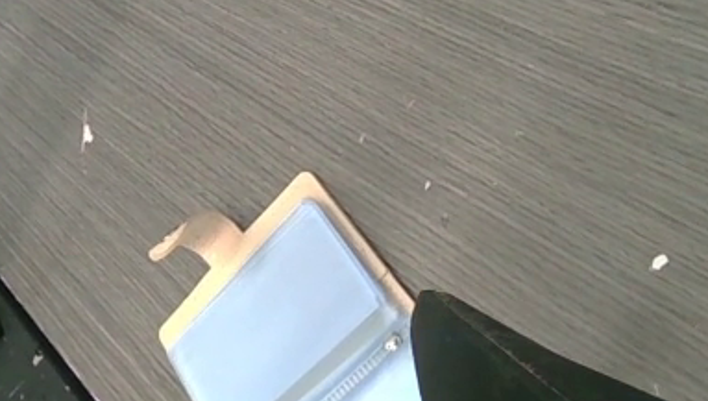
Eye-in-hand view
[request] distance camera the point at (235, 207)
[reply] 13.6 inches.
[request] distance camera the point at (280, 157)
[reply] 13.2 inches.
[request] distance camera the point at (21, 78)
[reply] 17.4 inches.
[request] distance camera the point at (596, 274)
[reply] 10.5 inches.
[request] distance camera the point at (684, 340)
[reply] 9.9 inches.
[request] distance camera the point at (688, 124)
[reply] 10.3 inches.
